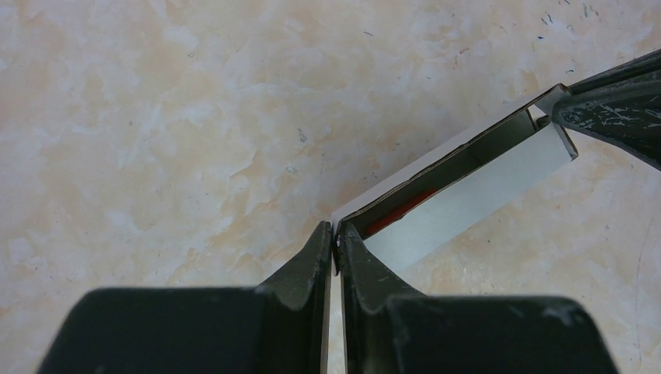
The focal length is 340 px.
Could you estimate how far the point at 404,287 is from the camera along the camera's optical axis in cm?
8.0

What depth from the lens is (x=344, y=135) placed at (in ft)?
0.785

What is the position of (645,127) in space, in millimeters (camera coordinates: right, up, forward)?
(114, 22, 123)

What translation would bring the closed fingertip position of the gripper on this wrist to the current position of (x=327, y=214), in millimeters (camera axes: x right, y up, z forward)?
(-6, 0, 84)

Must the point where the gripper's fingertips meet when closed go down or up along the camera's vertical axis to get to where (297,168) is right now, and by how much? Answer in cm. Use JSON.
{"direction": "up", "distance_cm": 3.2}

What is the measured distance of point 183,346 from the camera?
0.030 m

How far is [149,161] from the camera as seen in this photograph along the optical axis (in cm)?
23.0

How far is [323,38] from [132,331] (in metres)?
0.246

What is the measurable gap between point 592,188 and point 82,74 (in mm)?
376

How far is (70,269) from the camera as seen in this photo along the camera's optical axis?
0.220 m

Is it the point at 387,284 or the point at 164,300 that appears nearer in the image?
the point at 164,300

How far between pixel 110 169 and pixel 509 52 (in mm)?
300

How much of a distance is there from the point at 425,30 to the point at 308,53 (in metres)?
0.090

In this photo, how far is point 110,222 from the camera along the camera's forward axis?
0.224 meters

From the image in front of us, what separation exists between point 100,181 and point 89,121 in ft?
0.140

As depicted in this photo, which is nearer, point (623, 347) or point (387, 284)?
point (387, 284)

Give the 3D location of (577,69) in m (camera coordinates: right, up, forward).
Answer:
(0.184, 0.090, 0.254)

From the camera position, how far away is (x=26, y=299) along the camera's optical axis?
0.712ft

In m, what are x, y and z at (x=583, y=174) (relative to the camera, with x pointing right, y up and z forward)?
(0.183, 0.010, 0.247)

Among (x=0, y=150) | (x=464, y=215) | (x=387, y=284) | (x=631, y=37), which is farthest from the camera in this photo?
(x=631, y=37)

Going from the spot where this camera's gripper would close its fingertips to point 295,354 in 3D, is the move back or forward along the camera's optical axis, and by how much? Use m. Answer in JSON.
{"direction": "back", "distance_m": 0.101}

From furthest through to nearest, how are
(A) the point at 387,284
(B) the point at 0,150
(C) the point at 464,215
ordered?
(B) the point at 0,150, (C) the point at 464,215, (A) the point at 387,284

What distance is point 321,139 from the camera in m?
0.238

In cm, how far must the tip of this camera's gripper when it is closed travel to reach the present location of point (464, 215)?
6.1

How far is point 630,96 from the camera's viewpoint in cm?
11.7

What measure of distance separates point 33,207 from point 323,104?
0.207m
